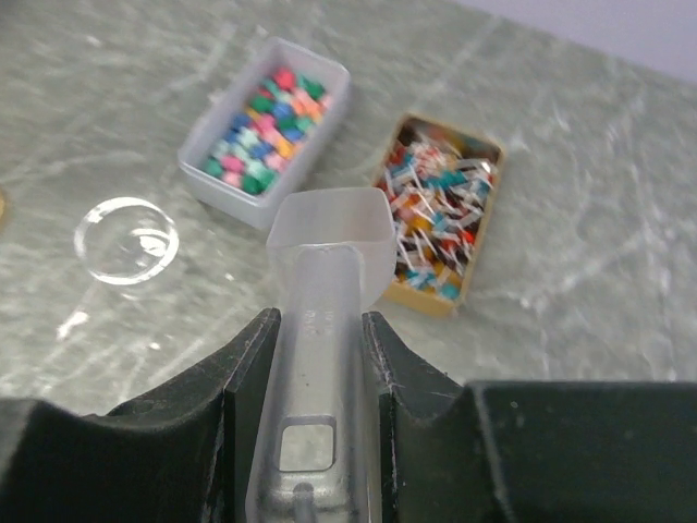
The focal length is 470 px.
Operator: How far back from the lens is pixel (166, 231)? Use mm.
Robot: Somewhere near 484 millimeters.
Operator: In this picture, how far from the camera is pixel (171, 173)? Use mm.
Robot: Roughly 510 millimeters.
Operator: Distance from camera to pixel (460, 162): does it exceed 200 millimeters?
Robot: yes
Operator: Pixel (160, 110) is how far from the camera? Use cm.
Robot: Its depth is about 54 centimeters.
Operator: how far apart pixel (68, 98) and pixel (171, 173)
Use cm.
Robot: It's about 16 centimeters.
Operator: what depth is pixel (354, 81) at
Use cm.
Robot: Close to 58 centimeters.
